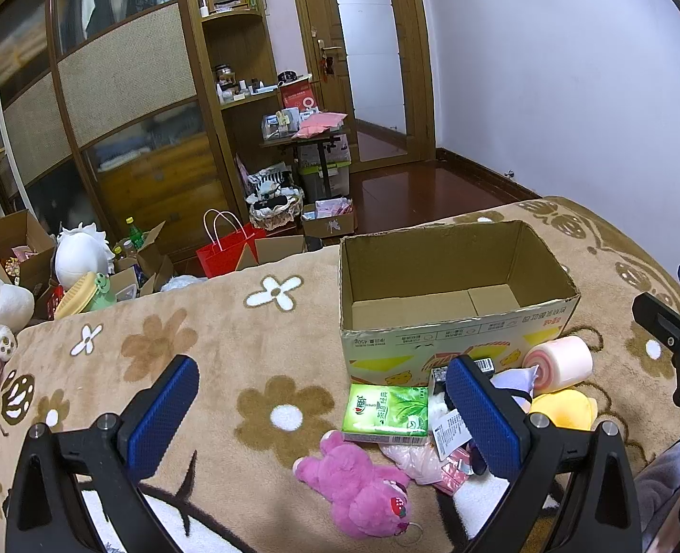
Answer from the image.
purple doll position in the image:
column 513, row 381
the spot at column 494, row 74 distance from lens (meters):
1.26
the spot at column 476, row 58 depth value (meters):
1.33
